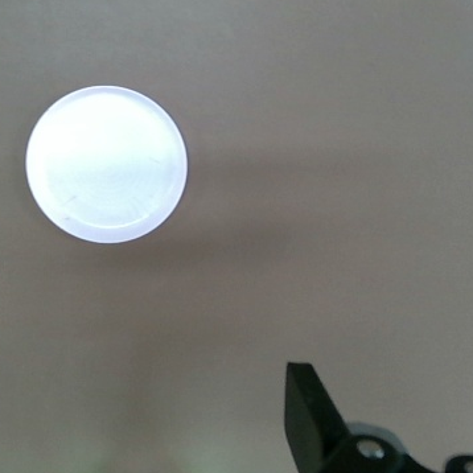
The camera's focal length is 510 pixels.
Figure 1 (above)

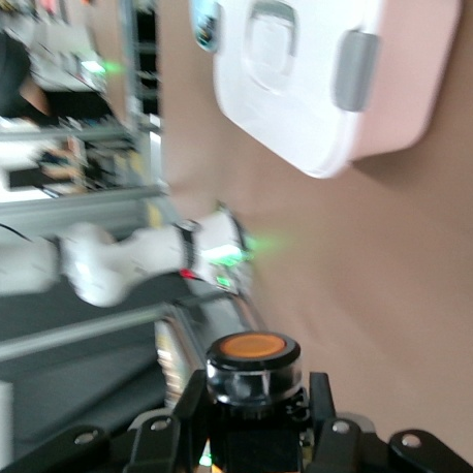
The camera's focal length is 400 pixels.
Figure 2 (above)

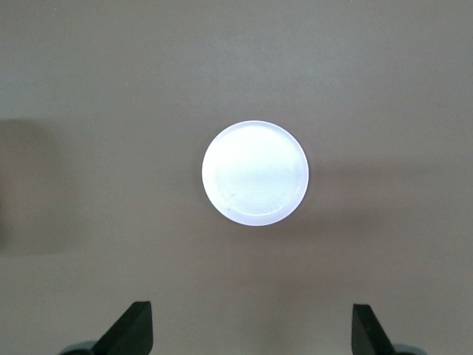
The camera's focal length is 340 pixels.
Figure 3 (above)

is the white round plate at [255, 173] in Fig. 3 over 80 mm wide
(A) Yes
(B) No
A

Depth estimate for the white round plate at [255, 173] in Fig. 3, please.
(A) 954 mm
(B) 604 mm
B

